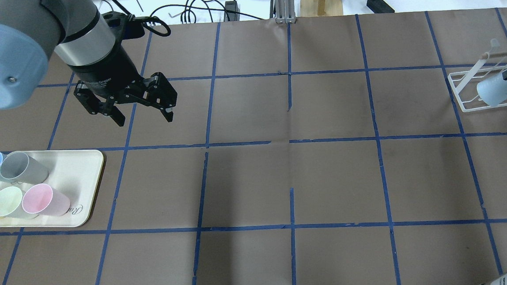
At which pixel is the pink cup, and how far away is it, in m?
(40, 198), 0.808 m
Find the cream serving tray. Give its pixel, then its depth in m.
(78, 172), 0.874 m
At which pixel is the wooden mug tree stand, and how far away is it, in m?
(322, 5), 1.142 m
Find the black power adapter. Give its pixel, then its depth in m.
(377, 5), 1.157 m
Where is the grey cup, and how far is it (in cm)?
(17, 166), 84.3 cm
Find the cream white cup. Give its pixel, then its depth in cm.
(11, 198), 80.5 cm
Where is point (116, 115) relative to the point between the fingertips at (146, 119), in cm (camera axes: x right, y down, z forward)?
-4.5, -0.5, -1.9
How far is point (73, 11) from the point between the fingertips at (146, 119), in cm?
24.2
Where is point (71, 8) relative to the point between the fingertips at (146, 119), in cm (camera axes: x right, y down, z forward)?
1.4, -10.7, -22.3
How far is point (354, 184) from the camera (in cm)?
82.5
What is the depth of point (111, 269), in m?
0.767
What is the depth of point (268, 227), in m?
0.785
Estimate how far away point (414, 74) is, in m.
0.951
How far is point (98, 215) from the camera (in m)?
0.827
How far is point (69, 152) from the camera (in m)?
0.902
